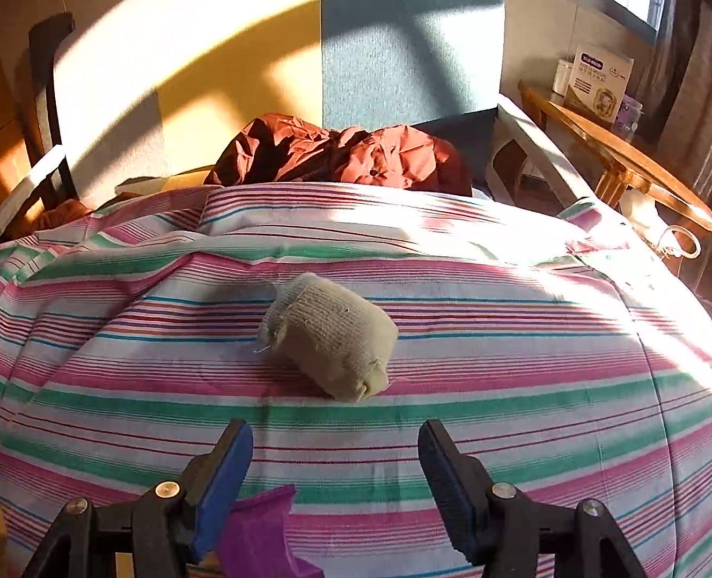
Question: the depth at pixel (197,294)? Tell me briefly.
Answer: Somewhere near 8.9 inches.

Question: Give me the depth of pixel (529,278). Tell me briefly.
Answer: 10.3 inches, roughly.

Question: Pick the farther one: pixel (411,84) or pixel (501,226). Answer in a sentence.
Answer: The farther one is pixel (411,84).

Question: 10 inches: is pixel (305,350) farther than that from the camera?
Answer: no

